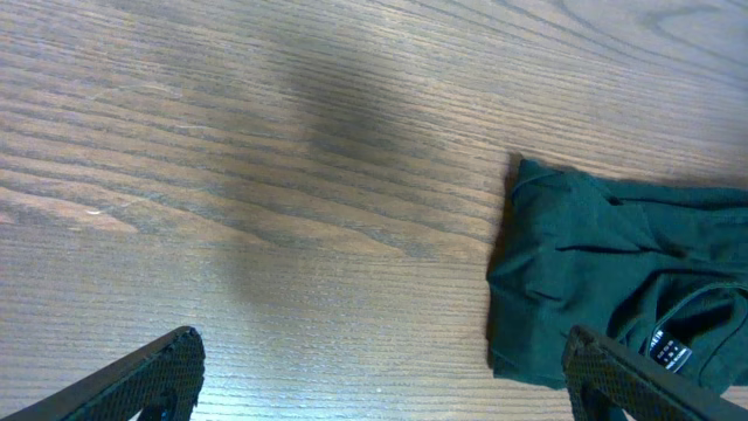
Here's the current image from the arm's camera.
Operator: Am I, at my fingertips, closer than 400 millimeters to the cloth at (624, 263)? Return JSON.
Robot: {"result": true}
